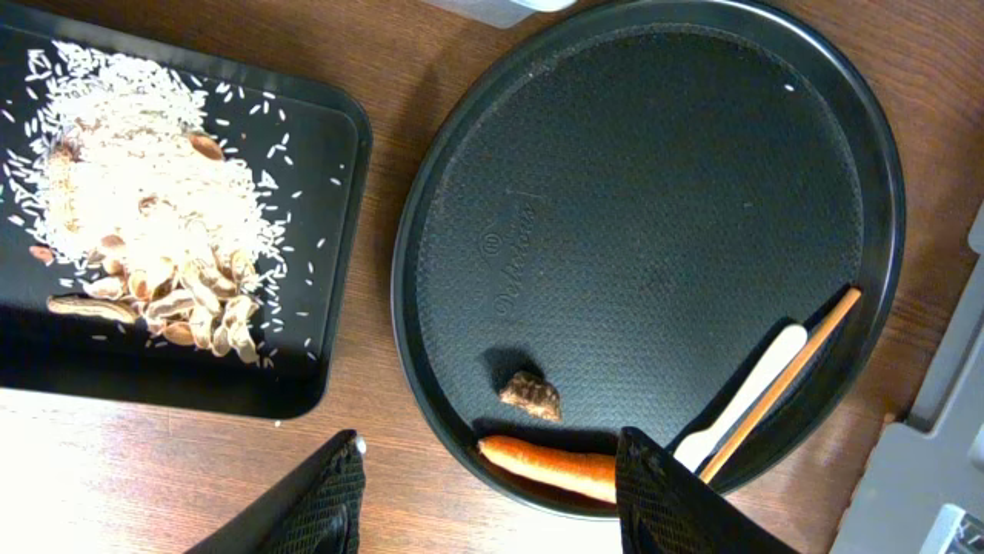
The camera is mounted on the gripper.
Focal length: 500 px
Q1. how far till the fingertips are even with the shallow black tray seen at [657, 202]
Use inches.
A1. Approx. 9.8 inches

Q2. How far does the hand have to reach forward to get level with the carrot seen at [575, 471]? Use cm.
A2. Approx. 18.2 centimeters

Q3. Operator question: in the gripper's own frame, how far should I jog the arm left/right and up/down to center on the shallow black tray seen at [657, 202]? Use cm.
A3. Right 10.9 centimeters, down 2.9 centimeters

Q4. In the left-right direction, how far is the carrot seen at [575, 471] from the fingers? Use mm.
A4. Right 58 millimeters

